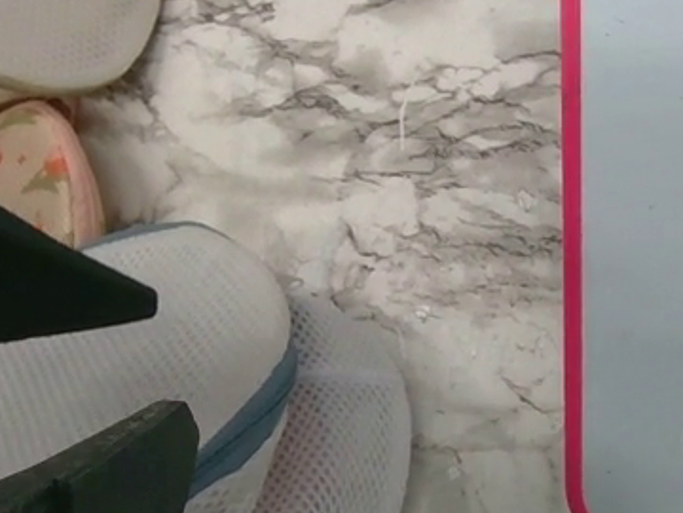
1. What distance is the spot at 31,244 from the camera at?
It's about 0.238 m away.
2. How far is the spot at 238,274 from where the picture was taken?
I'd estimate 0.324 m.
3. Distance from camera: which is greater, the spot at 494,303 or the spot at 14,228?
The spot at 494,303 is farther.
